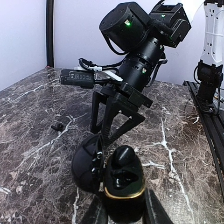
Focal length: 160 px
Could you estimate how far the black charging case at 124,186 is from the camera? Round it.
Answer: About 3 inches.
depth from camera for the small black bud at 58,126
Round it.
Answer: About 14 inches.
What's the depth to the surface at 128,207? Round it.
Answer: About 3 inches.
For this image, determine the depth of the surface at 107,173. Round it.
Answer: About 3 inches.
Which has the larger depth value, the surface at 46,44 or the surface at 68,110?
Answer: The surface at 46,44.
